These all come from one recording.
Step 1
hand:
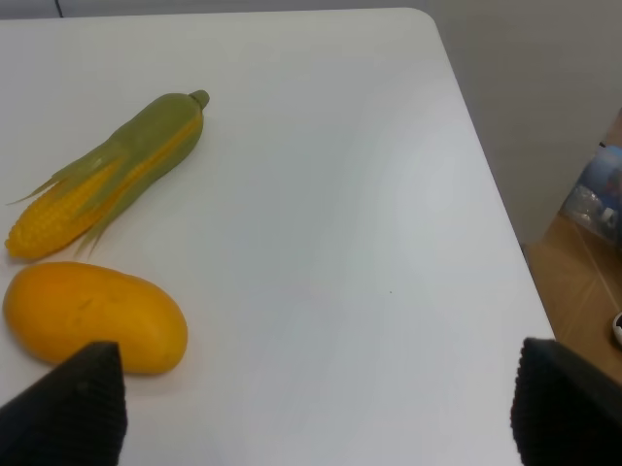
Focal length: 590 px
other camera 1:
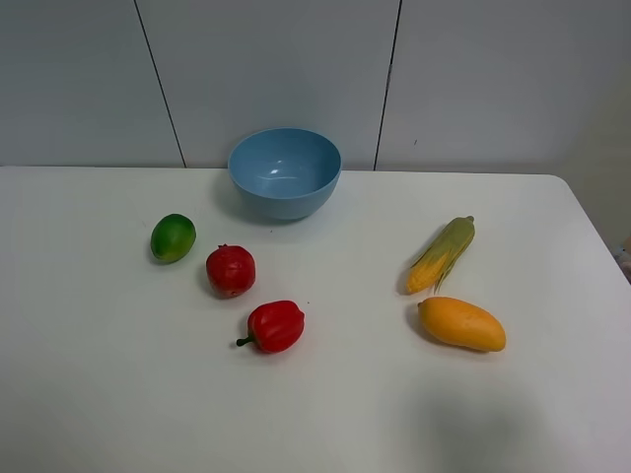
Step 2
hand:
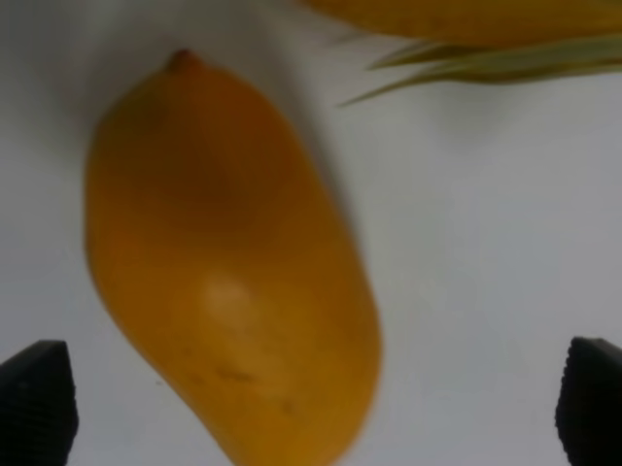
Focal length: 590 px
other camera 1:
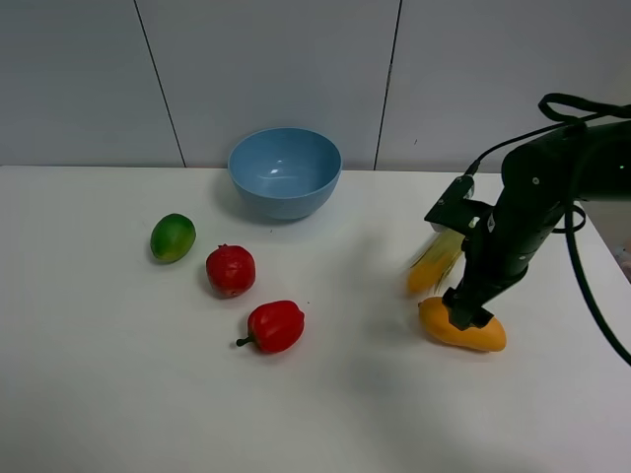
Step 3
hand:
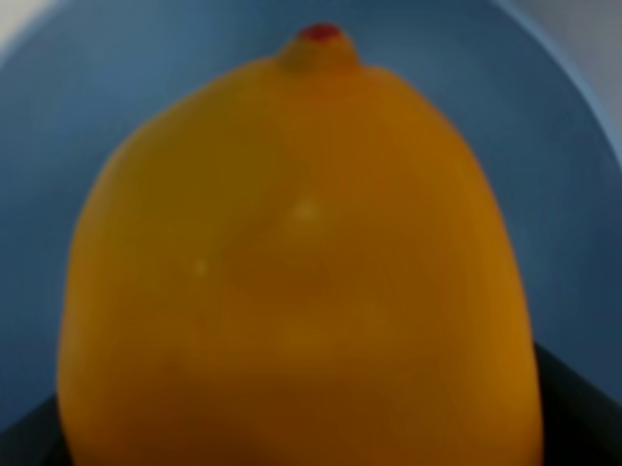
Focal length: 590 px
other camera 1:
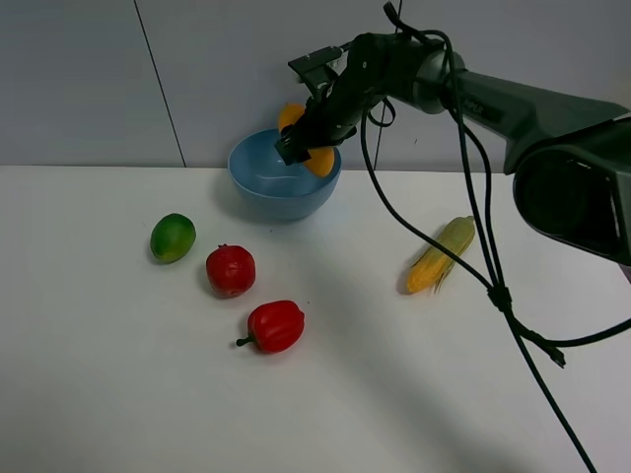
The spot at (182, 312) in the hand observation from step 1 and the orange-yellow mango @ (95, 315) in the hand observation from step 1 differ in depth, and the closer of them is the orange-yellow mango @ (95, 315) in the hand observation from step 1.
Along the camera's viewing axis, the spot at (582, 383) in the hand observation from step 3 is 9.8 centimetres out.
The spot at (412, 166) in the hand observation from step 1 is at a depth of 51.0 centimetres.
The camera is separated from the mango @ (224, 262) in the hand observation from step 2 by 12.7 centimetres.
